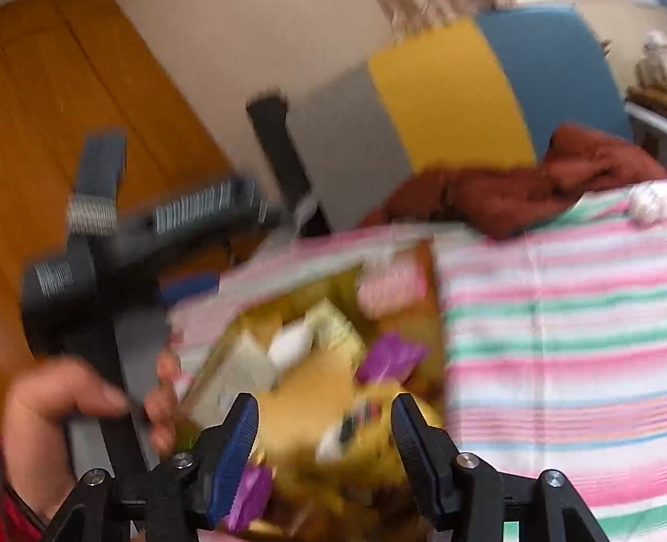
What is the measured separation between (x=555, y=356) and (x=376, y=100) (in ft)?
3.030

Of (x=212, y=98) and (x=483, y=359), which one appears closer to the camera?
(x=483, y=359)

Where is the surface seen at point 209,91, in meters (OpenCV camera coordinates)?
(-0.598, -0.924, 1.286)

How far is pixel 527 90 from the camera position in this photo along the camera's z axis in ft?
2.103

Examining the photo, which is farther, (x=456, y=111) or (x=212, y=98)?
(x=212, y=98)

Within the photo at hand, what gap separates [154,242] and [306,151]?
1.052 m

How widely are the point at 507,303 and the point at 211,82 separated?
1.584 m

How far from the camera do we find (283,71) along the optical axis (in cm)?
113.9

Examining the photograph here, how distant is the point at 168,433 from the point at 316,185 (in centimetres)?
107.0

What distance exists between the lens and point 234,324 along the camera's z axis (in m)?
0.403

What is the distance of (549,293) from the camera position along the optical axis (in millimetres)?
230

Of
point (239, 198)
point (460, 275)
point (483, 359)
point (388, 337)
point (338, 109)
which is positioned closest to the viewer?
point (239, 198)

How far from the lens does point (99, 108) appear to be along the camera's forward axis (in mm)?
907

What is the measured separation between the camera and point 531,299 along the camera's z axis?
0.236 metres

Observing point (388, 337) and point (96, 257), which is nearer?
point (96, 257)

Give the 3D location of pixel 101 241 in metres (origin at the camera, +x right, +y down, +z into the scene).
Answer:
(-0.101, -0.017, 0.109)

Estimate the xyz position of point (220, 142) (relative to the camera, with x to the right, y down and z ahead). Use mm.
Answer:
(-572, -685, 1459)

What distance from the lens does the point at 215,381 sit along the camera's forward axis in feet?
0.786

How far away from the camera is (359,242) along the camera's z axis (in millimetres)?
511

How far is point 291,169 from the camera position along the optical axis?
1214 mm

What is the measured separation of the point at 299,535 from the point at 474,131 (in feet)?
3.136

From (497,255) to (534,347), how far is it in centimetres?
14.1

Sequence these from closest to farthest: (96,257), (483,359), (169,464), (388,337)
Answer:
(169,464) < (96,257) < (483,359) < (388,337)
